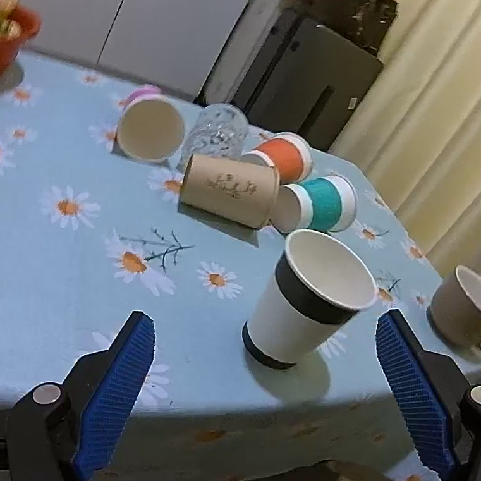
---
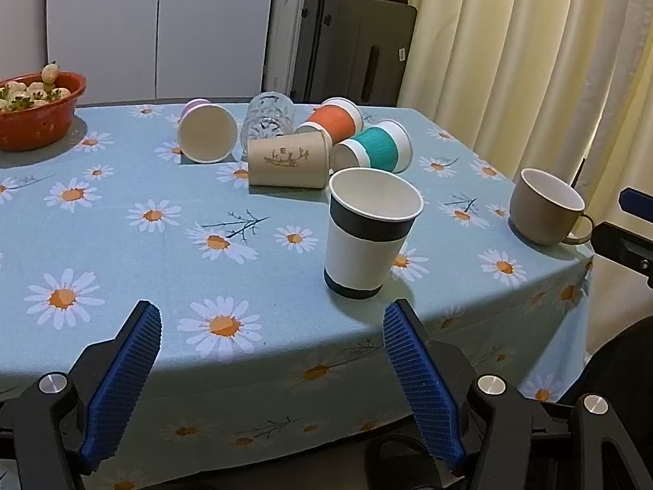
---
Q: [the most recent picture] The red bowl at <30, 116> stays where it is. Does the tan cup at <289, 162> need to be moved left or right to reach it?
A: left
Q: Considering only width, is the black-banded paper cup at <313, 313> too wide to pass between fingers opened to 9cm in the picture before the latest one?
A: No
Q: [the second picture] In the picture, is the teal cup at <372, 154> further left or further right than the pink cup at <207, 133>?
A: right
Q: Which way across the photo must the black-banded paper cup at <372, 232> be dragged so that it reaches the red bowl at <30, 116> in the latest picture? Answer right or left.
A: left
